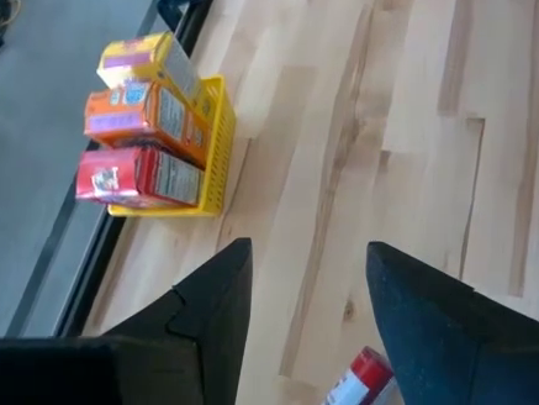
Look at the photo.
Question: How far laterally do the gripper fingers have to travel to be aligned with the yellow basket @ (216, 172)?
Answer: Left by 6.9cm

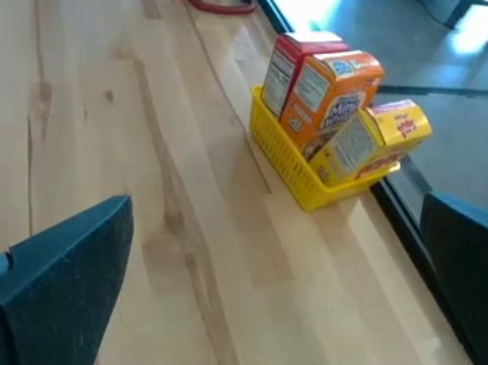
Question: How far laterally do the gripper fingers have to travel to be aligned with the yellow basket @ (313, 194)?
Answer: Right by 5.6cm

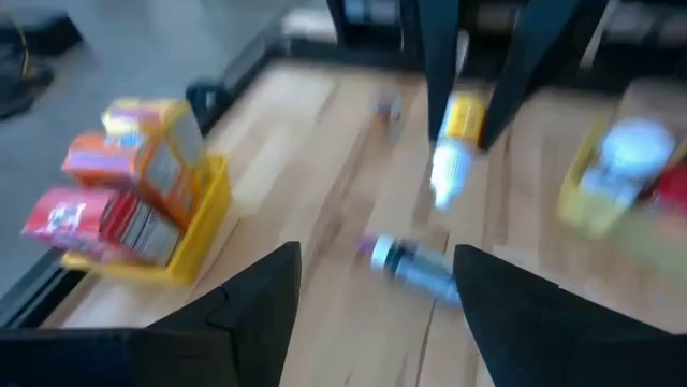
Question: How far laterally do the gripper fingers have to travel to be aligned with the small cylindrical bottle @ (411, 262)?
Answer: Right by 4.8cm

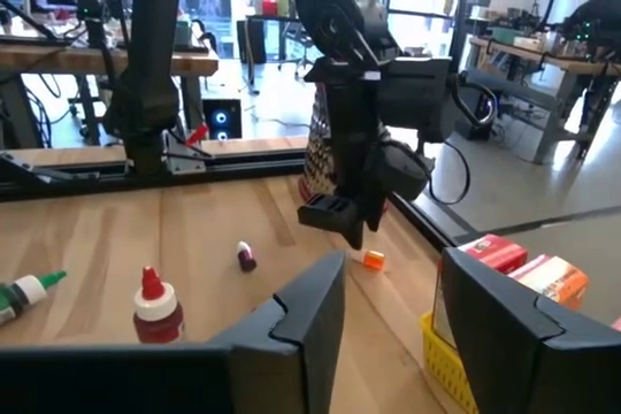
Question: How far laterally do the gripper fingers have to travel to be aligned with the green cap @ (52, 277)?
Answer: Left by 33.2cm

